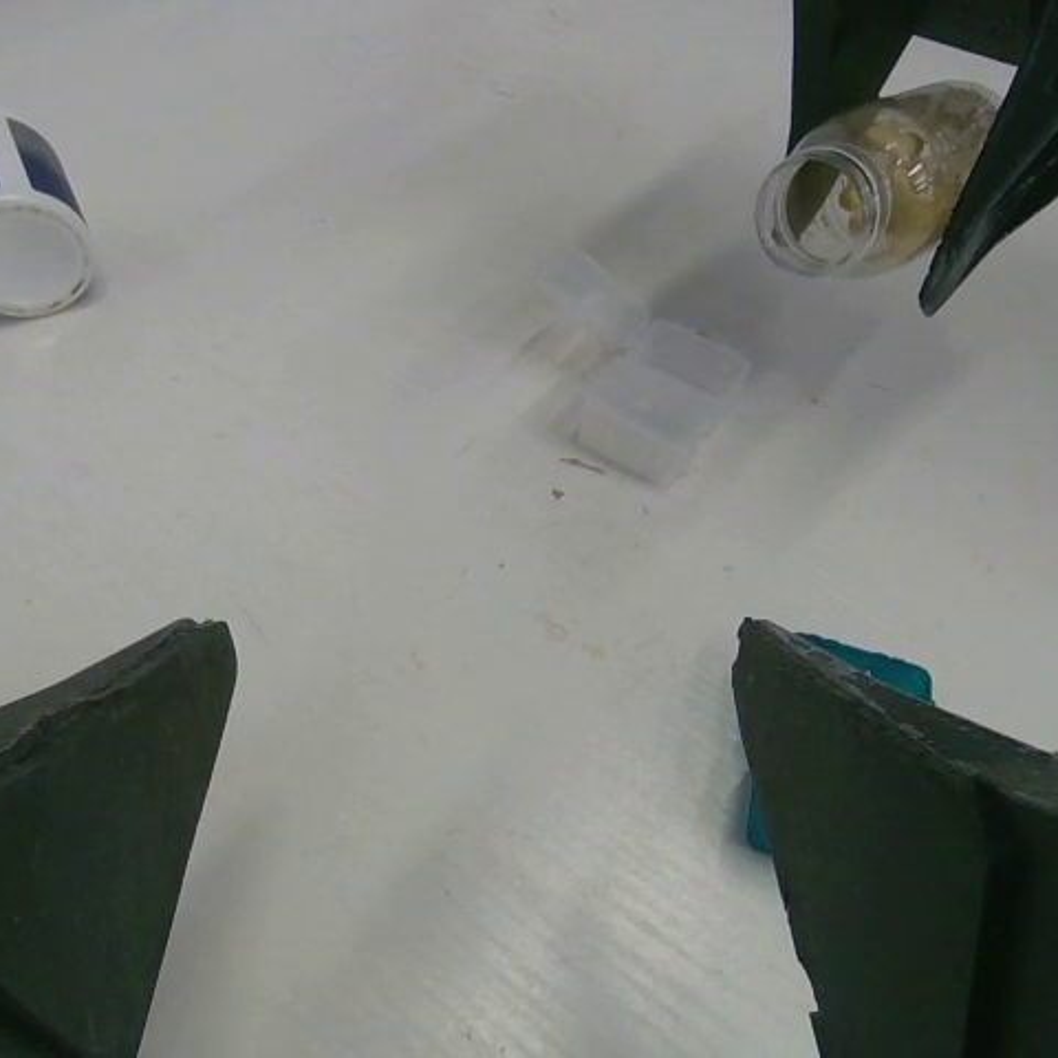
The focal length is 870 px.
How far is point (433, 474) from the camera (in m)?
0.29
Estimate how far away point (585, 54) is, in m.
0.49
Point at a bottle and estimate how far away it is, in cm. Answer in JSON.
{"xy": [860, 199], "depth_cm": 24.3}
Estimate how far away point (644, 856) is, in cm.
21.9
